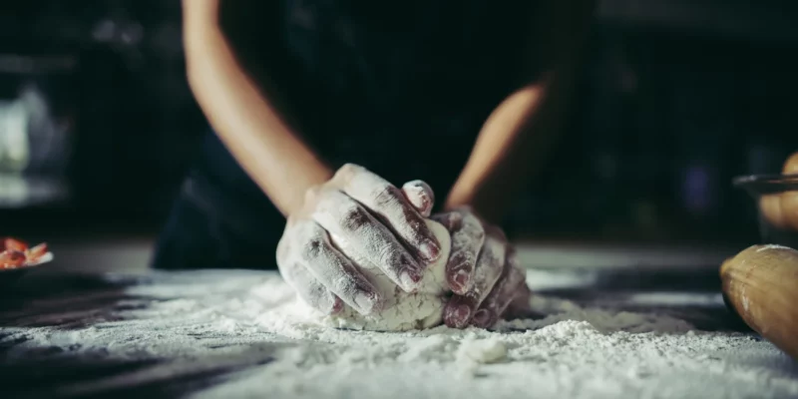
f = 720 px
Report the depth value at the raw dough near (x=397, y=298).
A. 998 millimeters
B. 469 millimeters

B. 469 millimeters

